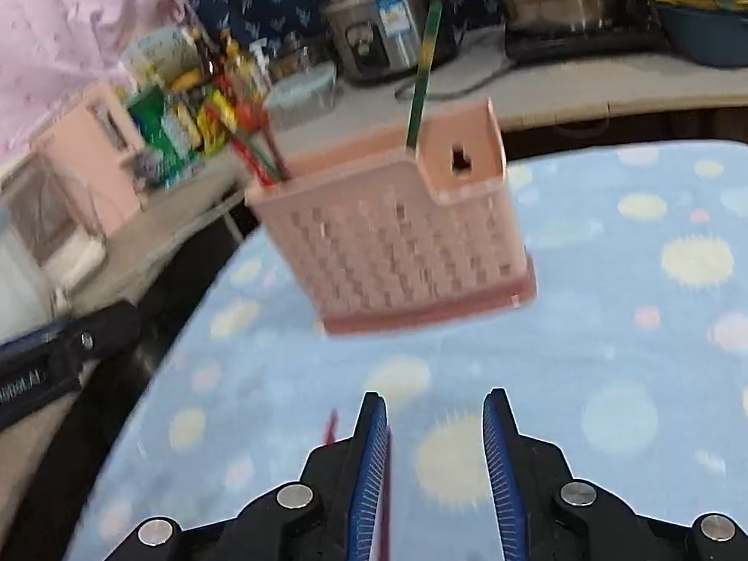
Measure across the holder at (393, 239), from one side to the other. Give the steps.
Real size ~ 15.8 cm
Edge pixels: (366, 134), (414, 326)
Size in the image = sqrt((414 - 366)**2 + (326 - 134)**2) = 198 px
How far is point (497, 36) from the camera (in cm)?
96.9
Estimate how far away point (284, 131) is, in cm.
83.9
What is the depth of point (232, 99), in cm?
98.5
